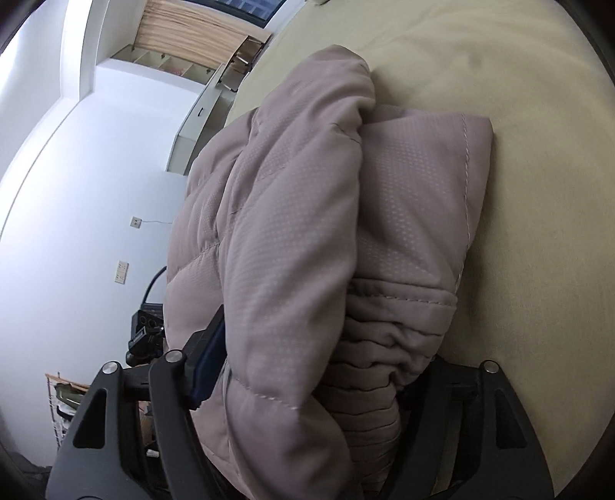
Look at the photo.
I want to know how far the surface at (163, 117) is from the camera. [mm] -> 2009 mm
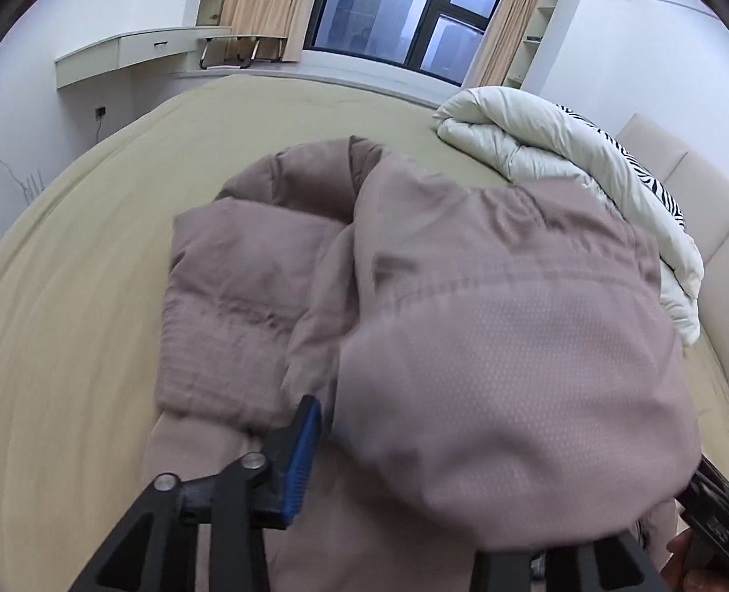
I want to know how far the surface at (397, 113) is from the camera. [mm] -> 909 mm
